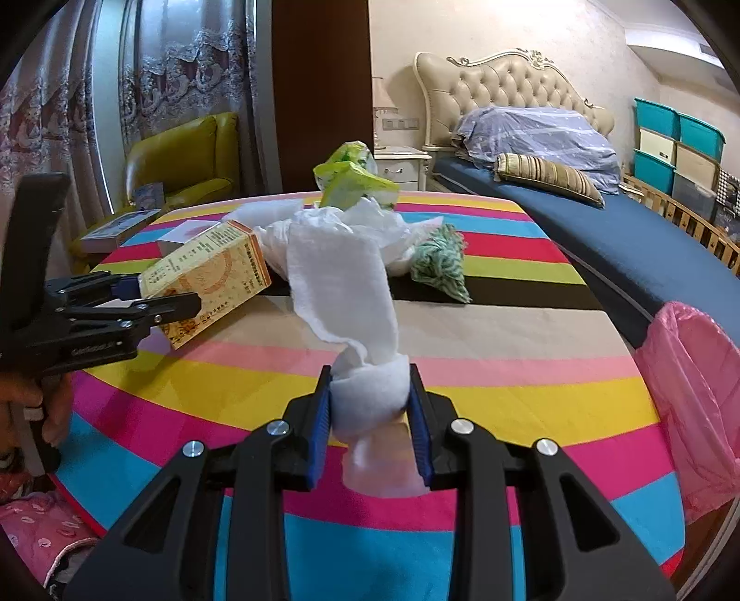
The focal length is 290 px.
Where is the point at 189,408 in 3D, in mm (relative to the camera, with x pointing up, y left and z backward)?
(-69, 119, -154)

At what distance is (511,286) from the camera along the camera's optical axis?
0.821 ft

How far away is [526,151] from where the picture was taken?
1296 mm

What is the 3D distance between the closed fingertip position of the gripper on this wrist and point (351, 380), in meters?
0.029

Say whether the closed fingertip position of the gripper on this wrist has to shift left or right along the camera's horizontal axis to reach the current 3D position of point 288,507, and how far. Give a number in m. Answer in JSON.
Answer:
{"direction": "left", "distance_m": 0.041}

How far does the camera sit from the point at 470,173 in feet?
4.458

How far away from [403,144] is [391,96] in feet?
1.223

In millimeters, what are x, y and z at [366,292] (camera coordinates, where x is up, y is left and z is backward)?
(5, 1, -112)

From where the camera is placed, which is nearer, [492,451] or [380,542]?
[492,451]

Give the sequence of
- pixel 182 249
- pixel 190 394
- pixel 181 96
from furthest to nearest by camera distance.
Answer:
pixel 181 96, pixel 182 249, pixel 190 394

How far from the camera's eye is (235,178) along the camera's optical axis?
1.480 metres

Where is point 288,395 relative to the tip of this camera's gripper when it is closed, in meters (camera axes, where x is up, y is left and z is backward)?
(-0.020, 0.051, -0.037)

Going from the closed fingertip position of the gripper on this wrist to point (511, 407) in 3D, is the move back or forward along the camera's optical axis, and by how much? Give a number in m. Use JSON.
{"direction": "forward", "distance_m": 0.021}

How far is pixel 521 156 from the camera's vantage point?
109.1 cm

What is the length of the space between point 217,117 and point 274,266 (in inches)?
66.59

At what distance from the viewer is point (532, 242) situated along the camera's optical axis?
0.330m

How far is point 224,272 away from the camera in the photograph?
0.187 meters

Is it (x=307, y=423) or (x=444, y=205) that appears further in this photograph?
(x=444, y=205)

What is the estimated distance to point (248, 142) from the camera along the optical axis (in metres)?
1.473

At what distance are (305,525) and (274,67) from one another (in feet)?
2.957

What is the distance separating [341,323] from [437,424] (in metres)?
0.053

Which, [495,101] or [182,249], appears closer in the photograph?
[182,249]

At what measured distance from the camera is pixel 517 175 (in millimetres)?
1083

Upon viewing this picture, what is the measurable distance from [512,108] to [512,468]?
1946 millimetres

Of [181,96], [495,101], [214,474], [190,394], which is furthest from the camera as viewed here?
[495,101]

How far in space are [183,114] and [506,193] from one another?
2.020 metres

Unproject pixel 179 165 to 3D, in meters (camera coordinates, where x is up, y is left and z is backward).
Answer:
(0.793, 1.079, -1.220)
